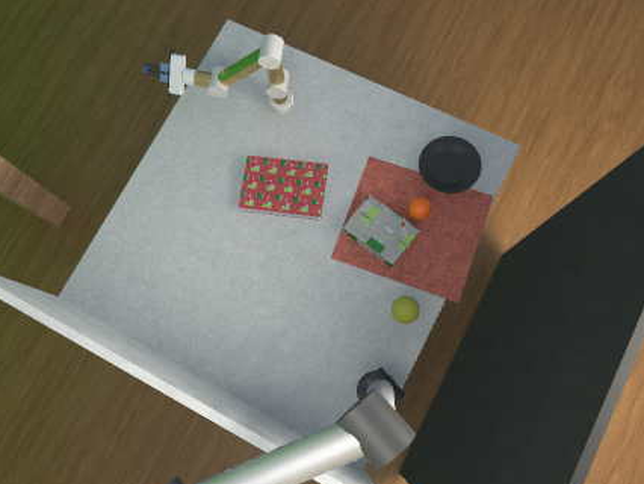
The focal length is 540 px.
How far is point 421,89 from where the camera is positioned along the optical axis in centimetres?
272.6

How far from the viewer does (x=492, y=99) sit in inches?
106.63

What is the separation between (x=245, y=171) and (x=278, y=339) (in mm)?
508

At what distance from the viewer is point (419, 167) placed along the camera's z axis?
5.295 ft

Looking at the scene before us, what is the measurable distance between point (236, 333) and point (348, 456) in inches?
30.77

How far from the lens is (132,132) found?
2.681 m

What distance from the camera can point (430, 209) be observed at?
155.3 cm

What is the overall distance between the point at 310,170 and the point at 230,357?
59.5 cm

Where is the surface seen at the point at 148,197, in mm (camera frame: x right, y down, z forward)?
(-530, -137, 1623)

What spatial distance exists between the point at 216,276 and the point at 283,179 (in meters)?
0.347

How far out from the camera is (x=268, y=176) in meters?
1.605

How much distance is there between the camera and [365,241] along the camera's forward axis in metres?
1.536

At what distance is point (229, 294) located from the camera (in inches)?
60.65

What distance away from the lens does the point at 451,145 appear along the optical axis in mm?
1646

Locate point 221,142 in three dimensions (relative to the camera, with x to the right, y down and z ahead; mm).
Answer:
(-312, -306, 1669)

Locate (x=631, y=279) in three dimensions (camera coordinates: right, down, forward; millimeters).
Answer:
(602, 74, 1092)

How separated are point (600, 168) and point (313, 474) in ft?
7.645
